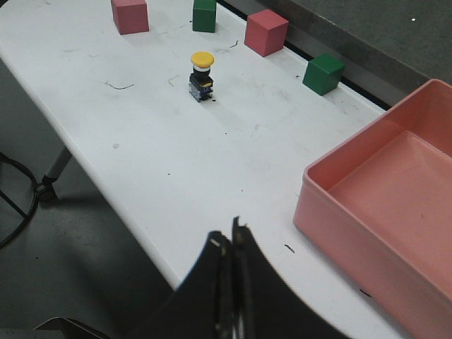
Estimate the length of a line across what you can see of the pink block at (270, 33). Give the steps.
Physical size ≈ 7.9 cm
Endpoints: (247, 29), (285, 36)
Size in pixels = sqrt((285 - 247)^2 + (36 - 29)^2) = 39 px
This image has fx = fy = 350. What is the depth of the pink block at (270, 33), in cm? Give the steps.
Distance = focal length * physical size / size in pixels = 350 * 7.9 / 39 = 70.9 cm
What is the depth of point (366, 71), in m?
0.629
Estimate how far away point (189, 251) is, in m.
0.428
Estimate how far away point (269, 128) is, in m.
0.583
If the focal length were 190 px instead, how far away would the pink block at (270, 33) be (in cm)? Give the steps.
Distance = focal length * physical size / size in pixels = 190 * 7.9 / 39 = 38.5 cm
